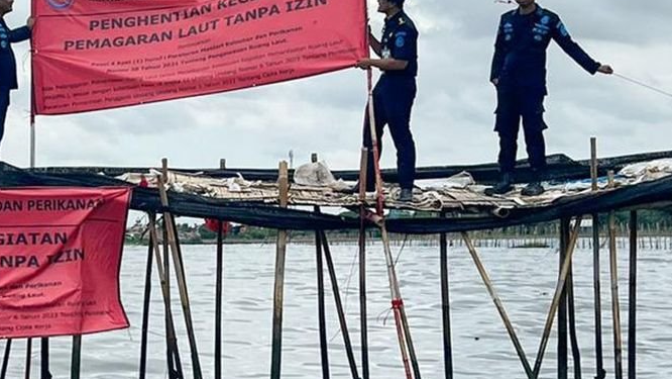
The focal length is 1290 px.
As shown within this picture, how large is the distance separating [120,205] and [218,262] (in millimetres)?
2926

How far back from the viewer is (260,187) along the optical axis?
15141 millimetres

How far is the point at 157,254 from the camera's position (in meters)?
14.8

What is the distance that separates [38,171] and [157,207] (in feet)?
4.44

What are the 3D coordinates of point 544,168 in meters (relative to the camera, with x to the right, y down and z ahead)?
(2.45, -0.25, 15.45)

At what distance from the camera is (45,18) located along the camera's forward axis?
14670mm

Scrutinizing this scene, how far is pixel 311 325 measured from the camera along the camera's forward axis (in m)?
30.9

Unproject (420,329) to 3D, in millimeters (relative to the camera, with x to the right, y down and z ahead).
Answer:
(1887, 3150, 29112)

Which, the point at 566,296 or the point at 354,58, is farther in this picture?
the point at 566,296

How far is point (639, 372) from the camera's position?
20044mm

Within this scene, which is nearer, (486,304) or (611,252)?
(611,252)

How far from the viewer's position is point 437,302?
38971 mm

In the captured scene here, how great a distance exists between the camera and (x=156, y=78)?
1434 cm

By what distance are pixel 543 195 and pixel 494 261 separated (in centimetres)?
6347

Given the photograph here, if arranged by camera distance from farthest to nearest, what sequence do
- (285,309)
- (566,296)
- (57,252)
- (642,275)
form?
(642,275) > (285,309) > (566,296) > (57,252)

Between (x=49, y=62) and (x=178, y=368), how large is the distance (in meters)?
3.94

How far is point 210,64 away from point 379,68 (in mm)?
1857

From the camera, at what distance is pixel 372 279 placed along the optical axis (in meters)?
54.6

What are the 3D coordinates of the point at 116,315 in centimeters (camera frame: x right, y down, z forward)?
(-233, 134, 1359)

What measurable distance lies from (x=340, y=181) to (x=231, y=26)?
2.70m

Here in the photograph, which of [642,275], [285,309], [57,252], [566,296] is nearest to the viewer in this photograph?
[57,252]

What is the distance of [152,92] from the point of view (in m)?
14.4
